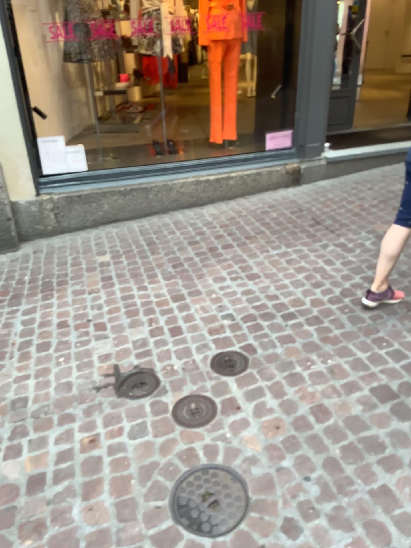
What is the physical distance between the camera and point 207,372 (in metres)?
2.28

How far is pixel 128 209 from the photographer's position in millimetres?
4070

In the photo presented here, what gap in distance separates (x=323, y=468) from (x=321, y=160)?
3.46 m

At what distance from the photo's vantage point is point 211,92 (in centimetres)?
443

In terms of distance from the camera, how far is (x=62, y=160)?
3904 mm

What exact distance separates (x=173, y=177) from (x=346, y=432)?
2.87 m

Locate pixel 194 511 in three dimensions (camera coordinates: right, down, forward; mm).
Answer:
(-35, 878, 1613)

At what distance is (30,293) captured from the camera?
10.2 feet

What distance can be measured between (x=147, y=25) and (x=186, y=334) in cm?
276

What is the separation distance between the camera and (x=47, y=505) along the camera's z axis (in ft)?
5.51

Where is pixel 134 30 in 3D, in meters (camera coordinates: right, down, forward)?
(-0.58, -1.99, 3.74)

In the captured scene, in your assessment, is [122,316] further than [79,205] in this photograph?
No

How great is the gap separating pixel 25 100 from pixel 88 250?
1275mm

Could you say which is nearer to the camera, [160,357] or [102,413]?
[102,413]

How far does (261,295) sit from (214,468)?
128 cm

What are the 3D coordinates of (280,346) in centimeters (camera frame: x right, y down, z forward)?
(41, 42, 241)

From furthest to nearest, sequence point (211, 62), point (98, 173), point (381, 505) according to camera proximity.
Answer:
point (211, 62)
point (98, 173)
point (381, 505)

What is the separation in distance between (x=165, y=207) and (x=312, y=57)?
1907 millimetres

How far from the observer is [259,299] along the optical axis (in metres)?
2.81

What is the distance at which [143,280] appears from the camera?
314 centimetres

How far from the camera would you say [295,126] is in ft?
14.4

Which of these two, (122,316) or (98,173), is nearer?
(122,316)

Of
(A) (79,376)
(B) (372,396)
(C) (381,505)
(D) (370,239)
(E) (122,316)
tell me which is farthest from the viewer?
(D) (370,239)
